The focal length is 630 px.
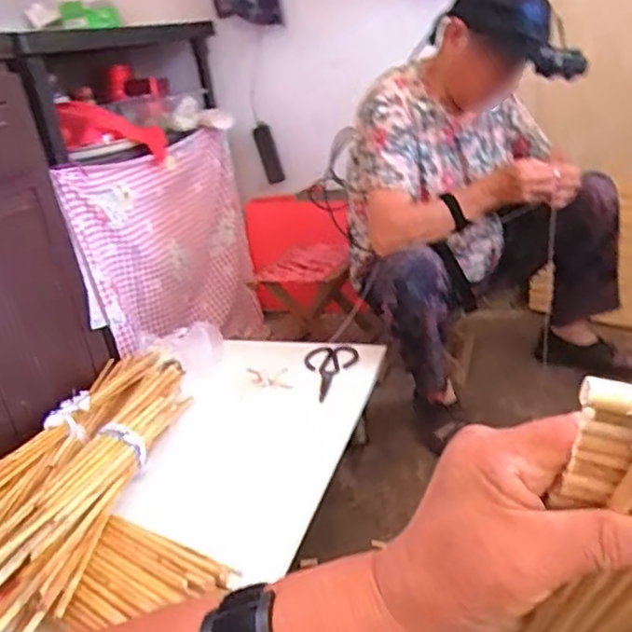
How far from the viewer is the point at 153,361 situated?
1.175 metres

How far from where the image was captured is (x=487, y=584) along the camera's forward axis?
23.6cm

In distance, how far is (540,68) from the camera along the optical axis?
3.338 ft

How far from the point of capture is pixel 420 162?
1156mm

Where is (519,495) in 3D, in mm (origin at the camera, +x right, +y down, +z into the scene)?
(79, 70, 246)

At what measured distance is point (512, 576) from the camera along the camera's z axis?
0.233 metres

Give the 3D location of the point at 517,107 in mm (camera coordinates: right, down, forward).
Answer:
(408, -421, 1274)

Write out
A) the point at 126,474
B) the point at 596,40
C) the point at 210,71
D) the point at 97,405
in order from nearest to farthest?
the point at 126,474, the point at 97,405, the point at 596,40, the point at 210,71

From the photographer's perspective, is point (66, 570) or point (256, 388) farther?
point (256, 388)

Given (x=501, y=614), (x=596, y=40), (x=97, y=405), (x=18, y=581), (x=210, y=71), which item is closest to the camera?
(x=501, y=614)

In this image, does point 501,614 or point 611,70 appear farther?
point 611,70

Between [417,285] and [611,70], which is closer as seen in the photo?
[417,285]

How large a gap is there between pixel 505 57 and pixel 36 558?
100.7 cm

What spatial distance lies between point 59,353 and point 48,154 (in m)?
0.380

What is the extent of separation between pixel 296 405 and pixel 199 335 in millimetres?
241

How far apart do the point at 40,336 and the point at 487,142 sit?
941 millimetres

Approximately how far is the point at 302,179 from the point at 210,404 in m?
0.839

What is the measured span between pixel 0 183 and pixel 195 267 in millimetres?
596

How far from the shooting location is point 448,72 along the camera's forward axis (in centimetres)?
113.2

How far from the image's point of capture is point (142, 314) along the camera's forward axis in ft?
4.975

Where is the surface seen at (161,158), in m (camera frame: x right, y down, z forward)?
(-0.361, -0.370, 1.476)

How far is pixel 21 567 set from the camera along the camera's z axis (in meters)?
0.686

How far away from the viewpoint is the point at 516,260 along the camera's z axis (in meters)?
1.384
